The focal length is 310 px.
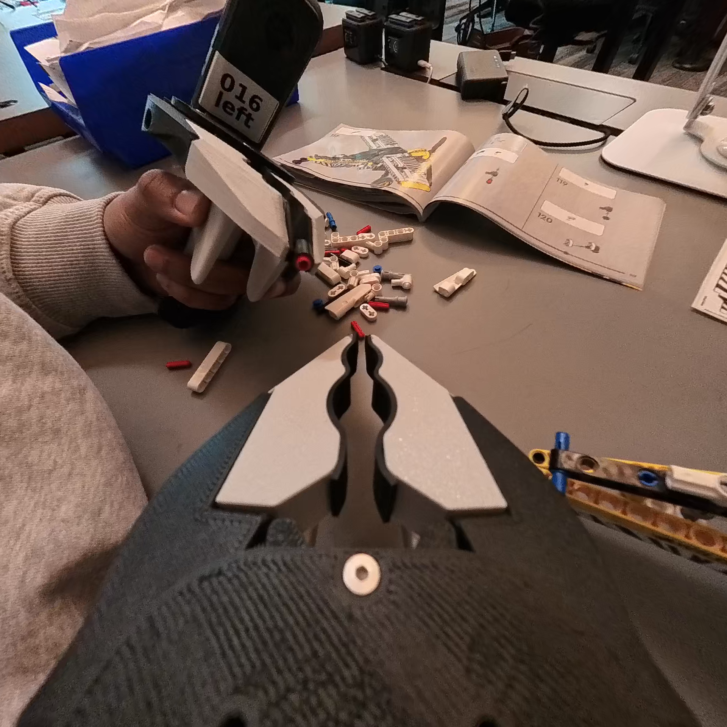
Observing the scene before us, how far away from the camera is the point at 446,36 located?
10.035 ft

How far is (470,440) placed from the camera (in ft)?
0.260

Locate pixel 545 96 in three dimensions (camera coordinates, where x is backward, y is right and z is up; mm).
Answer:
(-418, 250, 365)

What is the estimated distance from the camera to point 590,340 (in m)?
0.202

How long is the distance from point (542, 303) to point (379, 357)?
16.8cm

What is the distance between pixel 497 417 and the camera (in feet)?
0.584

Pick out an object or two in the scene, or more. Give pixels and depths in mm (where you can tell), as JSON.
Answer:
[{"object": "white beam", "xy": [208, 365], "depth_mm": 202}, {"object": "open instruction booklet", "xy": [492, 189], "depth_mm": 259}, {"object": "blue bin", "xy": [130, 94], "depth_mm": 331}, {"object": "red pin", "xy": [357, 328]}]

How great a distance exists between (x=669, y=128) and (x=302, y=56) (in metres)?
0.416

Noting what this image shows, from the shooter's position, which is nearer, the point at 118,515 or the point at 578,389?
the point at 118,515

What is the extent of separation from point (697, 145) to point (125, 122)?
616 millimetres

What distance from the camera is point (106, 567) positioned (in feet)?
0.455

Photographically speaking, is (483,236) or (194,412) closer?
(194,412)

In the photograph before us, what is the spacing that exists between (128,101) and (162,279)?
308 mm

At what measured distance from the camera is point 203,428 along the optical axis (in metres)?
0.187

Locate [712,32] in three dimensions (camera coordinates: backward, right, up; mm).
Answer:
(-2153, 2463, 2335)

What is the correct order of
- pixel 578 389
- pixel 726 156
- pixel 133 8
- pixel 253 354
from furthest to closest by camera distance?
1. pixel 133 8
2. pixel 726 156
3. pixel 253 354
4. pixel 578 389

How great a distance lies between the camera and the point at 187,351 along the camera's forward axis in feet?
0.722

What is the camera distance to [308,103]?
462mm
